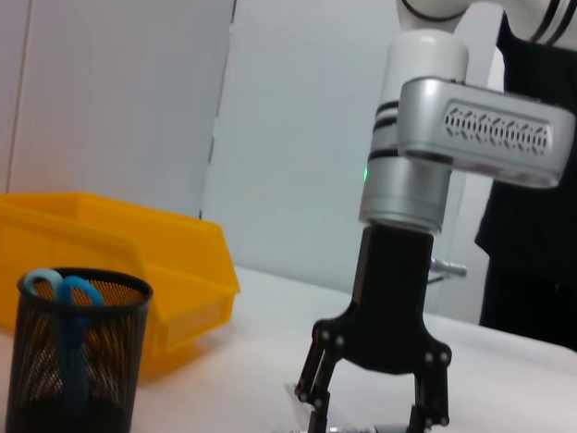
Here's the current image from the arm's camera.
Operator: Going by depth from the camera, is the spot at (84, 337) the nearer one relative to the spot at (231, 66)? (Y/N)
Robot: Y
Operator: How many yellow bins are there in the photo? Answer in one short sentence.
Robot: There is one yellow bin.
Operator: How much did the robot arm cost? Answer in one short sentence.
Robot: The photo can't tell us what the robot arm cost.
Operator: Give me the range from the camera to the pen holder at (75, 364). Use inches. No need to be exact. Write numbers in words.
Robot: thirteen inches
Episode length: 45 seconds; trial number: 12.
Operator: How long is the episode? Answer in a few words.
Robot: 45 seconds
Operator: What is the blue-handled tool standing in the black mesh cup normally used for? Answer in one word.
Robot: Cutting
